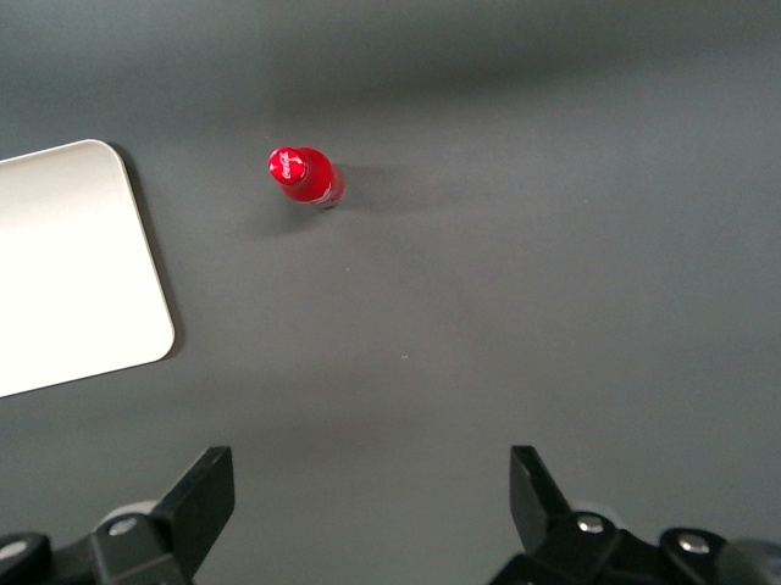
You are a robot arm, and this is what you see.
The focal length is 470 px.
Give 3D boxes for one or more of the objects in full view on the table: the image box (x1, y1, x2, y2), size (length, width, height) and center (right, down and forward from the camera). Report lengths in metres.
- red bottle: [268, 146, 344, 208]; [0.048, 0.045, 0.158]; [-0.072, -0.107, 0.464] m

